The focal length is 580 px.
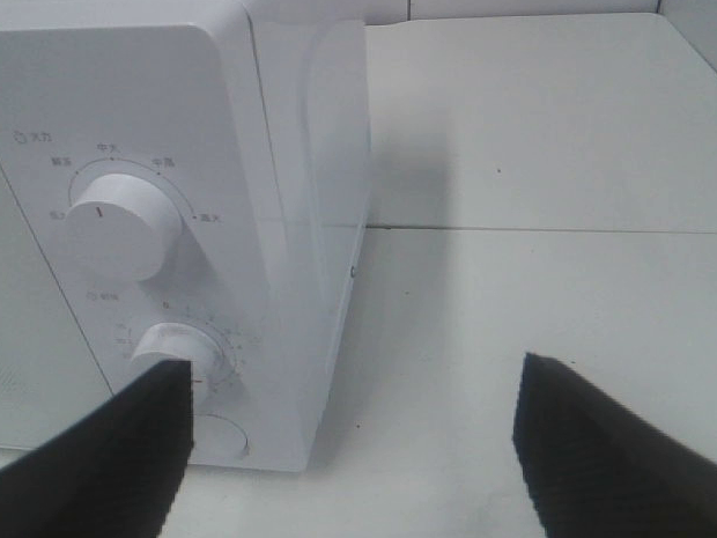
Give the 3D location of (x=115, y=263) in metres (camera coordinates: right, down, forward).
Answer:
(-0.091, -0.002, 0.218)

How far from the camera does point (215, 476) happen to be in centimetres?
34.4

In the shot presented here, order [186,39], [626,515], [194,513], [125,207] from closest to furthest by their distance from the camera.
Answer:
1. [626,515]
2. [186,39]
3. [125,207]
4. [194,513]

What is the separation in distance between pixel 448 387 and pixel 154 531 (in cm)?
30.1

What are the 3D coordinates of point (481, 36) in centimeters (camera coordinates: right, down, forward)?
(19.5, -36.9, 91.0)

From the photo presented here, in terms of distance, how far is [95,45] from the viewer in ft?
0.597

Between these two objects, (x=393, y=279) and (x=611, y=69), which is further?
(x=611, y=69)

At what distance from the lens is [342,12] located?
35.5 cm

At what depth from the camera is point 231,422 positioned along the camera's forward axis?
299 mm

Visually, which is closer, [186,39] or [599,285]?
[186,39]

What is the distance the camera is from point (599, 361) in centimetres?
39.6

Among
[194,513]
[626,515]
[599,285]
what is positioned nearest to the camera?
[626,515]

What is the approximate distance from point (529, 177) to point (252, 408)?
0.401m

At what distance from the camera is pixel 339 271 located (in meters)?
0.382

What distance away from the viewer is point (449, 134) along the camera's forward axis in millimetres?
662

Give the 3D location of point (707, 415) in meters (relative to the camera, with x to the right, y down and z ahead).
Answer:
(0.212, 0.089, 0.359)

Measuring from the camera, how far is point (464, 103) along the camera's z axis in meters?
0.725

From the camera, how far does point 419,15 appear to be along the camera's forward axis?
97.2cm

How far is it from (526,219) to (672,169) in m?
0.174

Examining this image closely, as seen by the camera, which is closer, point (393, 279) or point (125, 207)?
point (125, 207)

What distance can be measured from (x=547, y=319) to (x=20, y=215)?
34.3 centimetres

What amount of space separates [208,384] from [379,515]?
13.0cm

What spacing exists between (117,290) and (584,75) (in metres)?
0.709
